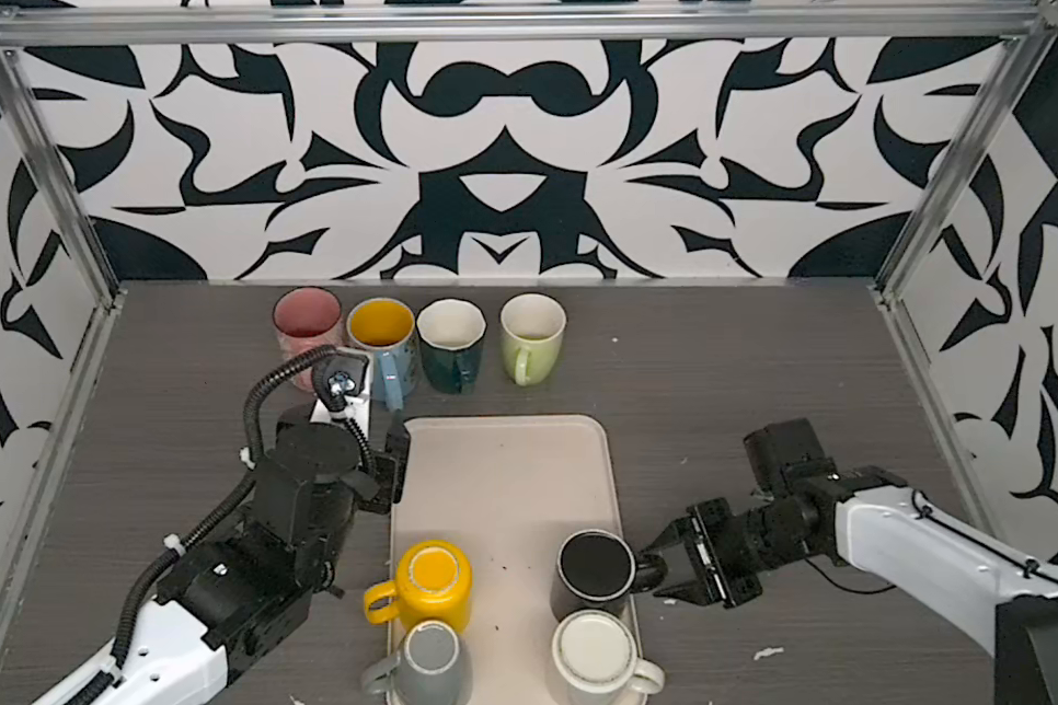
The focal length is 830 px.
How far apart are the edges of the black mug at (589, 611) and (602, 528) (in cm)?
8.7
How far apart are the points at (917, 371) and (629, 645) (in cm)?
68.0
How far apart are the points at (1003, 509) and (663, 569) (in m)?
0.50
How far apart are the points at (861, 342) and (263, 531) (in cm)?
96.2
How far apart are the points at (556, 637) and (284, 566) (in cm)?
35.0
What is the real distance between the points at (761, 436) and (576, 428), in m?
0.32
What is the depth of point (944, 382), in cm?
117.8
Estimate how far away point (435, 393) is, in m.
1.10
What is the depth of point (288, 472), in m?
0.55
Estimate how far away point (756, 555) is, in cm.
76.6
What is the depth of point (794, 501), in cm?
68.5
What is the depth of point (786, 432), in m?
0.76
